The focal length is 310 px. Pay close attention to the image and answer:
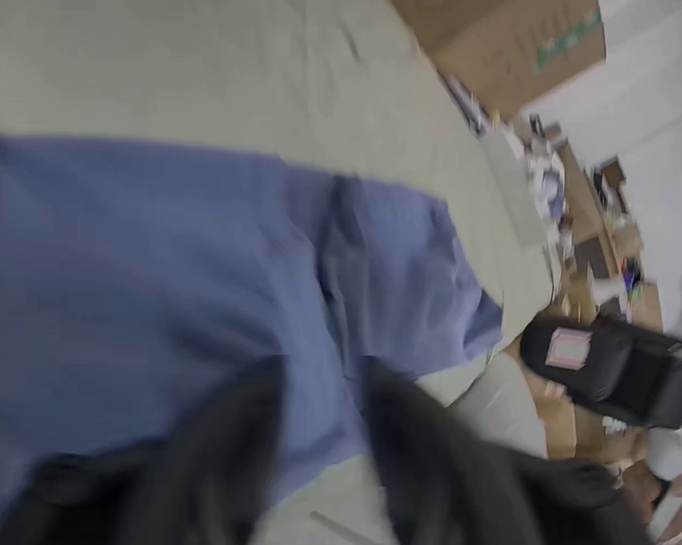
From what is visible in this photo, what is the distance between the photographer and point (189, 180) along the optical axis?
15.4cm

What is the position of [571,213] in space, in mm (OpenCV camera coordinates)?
(1182, -256, 1312)

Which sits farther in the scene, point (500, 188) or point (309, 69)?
point (500, 188)

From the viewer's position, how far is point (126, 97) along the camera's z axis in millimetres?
134

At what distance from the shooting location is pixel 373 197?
0.773 feet

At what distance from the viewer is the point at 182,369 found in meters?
0.12

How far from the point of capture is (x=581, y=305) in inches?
51.77

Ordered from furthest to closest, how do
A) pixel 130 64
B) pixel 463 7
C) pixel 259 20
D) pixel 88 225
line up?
pixel 463 7 > pixel 259 20 > pixel 130 64 > pixel 88 225

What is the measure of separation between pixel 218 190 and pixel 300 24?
0.831 feet

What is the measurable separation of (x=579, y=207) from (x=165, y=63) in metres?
1.76

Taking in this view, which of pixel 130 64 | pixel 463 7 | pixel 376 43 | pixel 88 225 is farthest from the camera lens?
pixel 463 7

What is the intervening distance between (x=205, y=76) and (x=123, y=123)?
75mm

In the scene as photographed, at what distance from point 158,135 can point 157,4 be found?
13.7 centimetres

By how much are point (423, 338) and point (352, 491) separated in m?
0.12

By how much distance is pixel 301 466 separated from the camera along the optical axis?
15.8 cm

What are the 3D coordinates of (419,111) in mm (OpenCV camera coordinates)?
(122, -238, 417)

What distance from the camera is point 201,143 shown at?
0.17 m

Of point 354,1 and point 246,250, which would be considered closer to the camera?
point 246,250

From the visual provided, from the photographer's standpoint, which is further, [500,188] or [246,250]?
[500,188]

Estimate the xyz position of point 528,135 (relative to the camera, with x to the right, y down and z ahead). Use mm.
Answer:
(749, -508, 1011)

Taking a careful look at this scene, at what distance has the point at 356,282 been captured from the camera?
209mm

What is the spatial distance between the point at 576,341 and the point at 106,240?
22.7 cm

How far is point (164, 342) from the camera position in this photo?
12.2 centimetres
